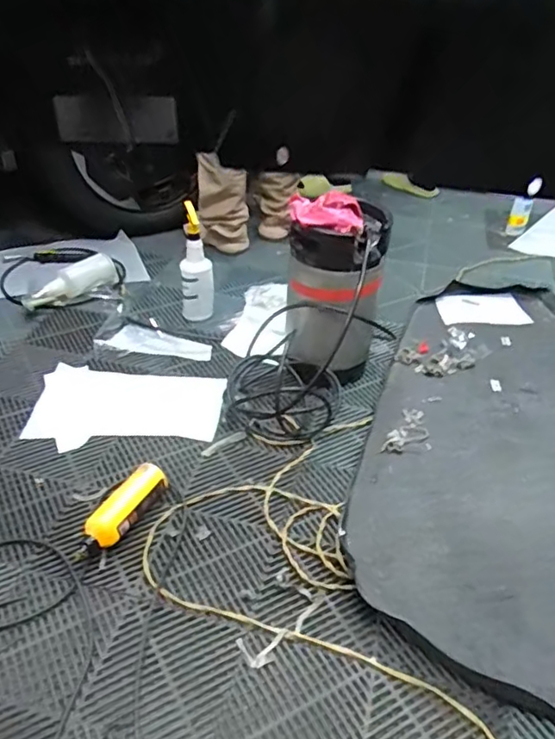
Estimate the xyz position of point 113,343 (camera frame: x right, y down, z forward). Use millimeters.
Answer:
(-394, -62, 1403)

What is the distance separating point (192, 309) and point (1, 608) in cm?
85.2

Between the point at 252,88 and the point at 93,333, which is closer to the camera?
the point at 252,88

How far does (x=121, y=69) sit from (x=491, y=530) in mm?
912

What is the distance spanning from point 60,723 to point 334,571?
46.2 cm

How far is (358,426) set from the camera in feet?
3.987

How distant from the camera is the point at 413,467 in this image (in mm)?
1141

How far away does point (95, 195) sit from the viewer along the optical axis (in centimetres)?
164.0

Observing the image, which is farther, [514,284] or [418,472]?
[514,284]

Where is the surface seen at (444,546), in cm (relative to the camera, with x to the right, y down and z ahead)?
(28.4, 30.3, 100.1)

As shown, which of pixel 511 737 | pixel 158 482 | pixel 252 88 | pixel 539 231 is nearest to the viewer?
pixel 252 88

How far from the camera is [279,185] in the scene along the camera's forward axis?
5.772 ft

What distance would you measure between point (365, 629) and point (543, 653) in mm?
257

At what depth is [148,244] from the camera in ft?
6.052

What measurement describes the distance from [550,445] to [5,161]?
141.0 centimetres

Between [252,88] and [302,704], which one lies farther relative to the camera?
[302,704]

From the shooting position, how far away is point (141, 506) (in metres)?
1.009

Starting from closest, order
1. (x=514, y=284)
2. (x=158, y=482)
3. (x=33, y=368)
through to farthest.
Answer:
(x=158, y=482) < (x=33, y=368) < (x=514, y=284)

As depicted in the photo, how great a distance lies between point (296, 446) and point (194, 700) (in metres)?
0.517

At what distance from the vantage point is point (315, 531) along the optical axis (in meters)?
1.027

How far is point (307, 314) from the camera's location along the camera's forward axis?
1.249 meters

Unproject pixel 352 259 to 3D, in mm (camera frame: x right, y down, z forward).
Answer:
(143, -211, 1156)

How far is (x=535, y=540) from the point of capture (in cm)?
102.0
